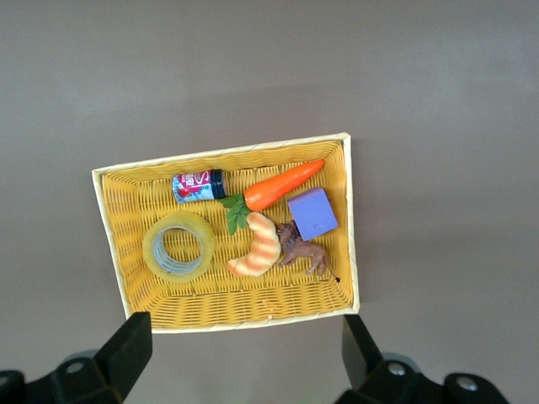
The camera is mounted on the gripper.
Query: Which way should the camera pan to bring the tape seen at x=178, y=246 to the middle of the frame: right or left?
Result: left
Query: Of the two upright gridlines in a rule-of-thirds overlay, which one, right or left, is closer to the yellow basket seen at x=114, y=228?
Result: left
Query: Relative to the gripper, which way, left or right in the camera view, is the tape seen at x=178, y=246's sideways misalignment?
Result: left
